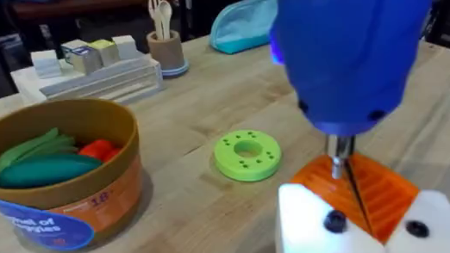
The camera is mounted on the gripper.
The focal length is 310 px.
In reality, the bright green disc is 8.6 cm wide.
In this photo, of the bright green disc and the bucket, the one closer to the camera is the bucket.
